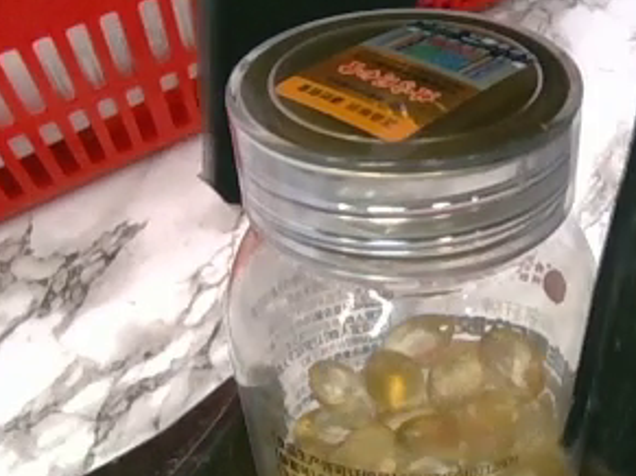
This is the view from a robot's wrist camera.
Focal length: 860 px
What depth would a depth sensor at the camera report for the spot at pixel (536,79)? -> Depth: 9.0 cm.
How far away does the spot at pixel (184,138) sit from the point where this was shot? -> That's 50.0 cm.
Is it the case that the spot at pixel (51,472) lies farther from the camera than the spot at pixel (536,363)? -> yep
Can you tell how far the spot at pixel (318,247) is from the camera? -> I'd estimate 9.1 cm.
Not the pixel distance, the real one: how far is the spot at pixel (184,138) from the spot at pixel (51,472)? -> ~19.6 cm
